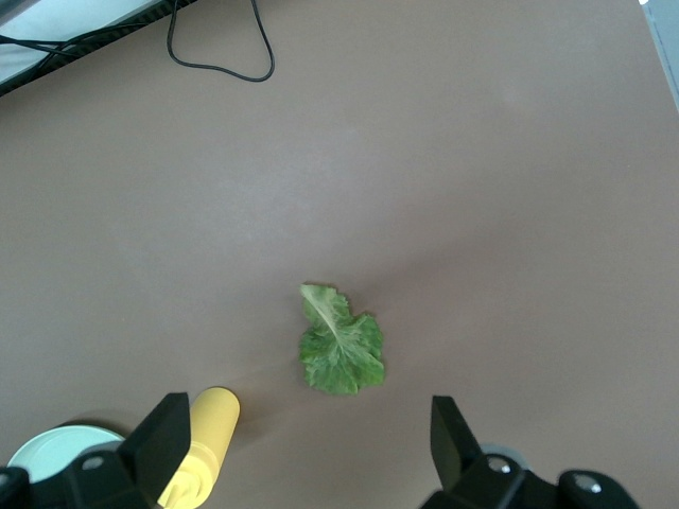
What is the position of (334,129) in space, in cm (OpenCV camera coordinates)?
(-0.9, -16.6, 53.8)

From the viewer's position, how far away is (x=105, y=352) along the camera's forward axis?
0.55m

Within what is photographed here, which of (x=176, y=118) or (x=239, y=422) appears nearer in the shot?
(x=176, y=118)

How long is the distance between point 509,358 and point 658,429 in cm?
25.8

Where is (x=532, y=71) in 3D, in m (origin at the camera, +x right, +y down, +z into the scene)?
(0.253, -0.246, 0.542)

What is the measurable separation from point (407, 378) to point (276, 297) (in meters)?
0.22

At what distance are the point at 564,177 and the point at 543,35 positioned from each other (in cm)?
19.0

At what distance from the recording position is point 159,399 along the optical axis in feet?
1.85

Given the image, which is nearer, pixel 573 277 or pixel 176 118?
pixel 176 118

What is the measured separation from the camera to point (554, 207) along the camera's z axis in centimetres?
56.3

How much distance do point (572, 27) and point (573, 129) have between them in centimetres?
13.3

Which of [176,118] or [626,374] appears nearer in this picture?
[176,118]

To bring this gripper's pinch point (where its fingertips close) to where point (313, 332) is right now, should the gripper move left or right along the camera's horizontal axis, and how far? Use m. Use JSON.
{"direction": "left", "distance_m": 0.028}

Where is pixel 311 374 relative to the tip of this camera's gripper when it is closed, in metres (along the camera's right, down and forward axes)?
(-0.031, 0.102, 0.395)

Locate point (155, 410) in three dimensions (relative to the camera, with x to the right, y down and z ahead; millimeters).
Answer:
(-61, 51, 134)

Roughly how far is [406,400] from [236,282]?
0.29 metres

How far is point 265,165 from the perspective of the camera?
0.54 m

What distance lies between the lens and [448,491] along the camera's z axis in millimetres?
91

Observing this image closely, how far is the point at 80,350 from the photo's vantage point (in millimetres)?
552

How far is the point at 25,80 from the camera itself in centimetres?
51.7

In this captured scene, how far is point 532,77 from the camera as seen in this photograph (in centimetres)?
54.3

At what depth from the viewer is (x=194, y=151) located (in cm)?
53.3

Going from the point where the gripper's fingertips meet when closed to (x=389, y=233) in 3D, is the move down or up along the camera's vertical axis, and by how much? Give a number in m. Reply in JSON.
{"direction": "up", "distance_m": 0.090}

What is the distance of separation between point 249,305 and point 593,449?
0.55 meters

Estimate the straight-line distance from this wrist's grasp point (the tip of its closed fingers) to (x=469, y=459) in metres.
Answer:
0.07
